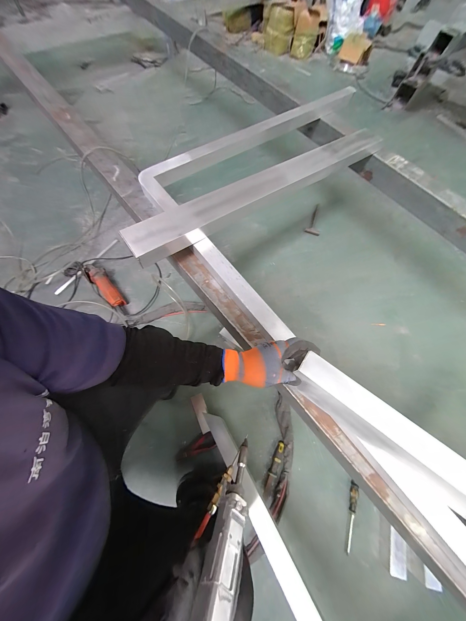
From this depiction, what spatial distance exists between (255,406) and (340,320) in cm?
58.7

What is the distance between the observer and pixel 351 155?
2.417ft

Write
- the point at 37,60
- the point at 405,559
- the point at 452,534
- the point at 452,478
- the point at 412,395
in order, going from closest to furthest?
1. the point at 452,478
2. the point at 452,534
3. the point at 405,559
4. the point at 412,395
5. the point at 37,60

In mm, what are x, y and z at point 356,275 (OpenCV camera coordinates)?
(654, -184, 1041)

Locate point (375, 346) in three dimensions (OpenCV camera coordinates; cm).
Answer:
(67.0, 17.1, 92.7)

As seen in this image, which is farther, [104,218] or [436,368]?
[104,218]

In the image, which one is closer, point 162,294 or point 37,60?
point 162,294

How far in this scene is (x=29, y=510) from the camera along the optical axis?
0.195m

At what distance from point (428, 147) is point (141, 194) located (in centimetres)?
201.6

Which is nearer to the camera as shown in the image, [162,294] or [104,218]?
[162,294]

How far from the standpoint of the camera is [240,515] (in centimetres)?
29.4

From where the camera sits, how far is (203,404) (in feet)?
2.689

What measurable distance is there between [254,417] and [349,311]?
689 mm

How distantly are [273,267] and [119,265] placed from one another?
31.38 inches

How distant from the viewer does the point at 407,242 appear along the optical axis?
1129 mm

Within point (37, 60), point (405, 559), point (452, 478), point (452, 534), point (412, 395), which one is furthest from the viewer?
point (37, 60)

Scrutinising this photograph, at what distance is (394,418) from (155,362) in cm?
42.7

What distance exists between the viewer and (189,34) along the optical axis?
1198 mm

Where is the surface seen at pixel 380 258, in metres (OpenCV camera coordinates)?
(0.801, -0.280, 1.069)

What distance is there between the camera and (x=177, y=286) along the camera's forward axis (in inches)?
39.65

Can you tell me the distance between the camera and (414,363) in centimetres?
88.1

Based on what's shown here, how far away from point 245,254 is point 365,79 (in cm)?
211.9

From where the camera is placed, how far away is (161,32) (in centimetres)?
135.5
